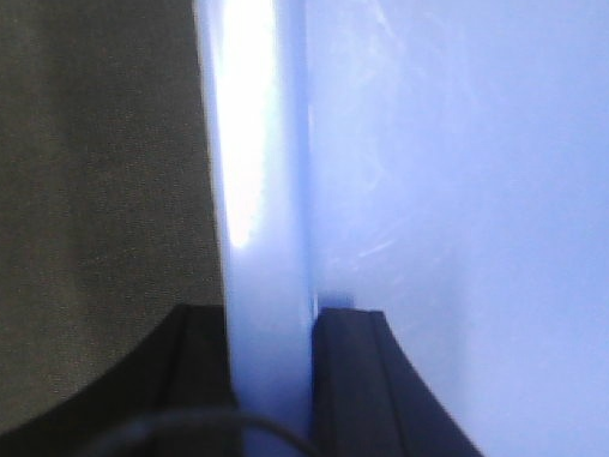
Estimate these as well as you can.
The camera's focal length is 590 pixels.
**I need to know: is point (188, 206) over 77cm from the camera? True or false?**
False.

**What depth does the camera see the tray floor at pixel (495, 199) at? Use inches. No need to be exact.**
Roughly 6in.

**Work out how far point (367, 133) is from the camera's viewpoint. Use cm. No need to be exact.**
Roughly 14cm.

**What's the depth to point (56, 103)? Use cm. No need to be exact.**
Roughly 33cm.

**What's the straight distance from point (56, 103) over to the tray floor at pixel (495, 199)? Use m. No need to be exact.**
Roughly 0.27m.

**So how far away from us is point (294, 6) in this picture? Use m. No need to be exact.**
Roughly 0.12m.

